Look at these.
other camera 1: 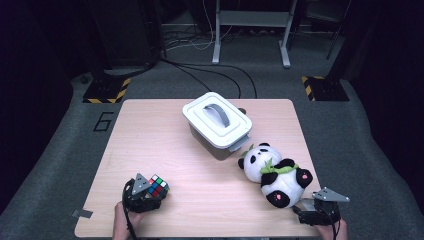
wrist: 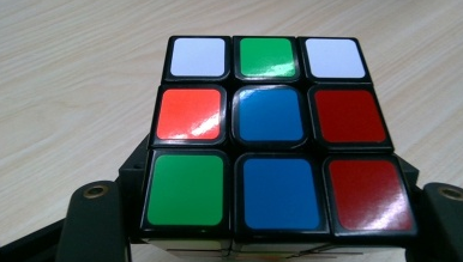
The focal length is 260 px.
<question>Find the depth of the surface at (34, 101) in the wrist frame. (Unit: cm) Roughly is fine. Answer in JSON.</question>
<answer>{"estimate_cm": 17}</answer>
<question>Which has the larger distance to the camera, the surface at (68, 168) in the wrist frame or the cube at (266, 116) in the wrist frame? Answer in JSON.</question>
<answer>{"estimate": "surface at (68, 168) in the wrist frame"}</answer>
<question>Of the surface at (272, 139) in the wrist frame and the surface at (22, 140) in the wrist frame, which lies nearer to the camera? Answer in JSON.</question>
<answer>{"estimate": "surface at (272, 139) in the wrist frame"}</answer>
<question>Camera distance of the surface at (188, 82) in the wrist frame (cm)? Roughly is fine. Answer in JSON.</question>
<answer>{"estimate_cm": 8}</answer>
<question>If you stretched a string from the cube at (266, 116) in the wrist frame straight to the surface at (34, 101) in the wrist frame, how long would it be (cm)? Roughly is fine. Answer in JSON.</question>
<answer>{"estimate_cm": 17}</answer>
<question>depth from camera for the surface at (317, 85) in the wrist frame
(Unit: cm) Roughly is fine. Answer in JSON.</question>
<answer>{"estimate_cm": 7}</answer>
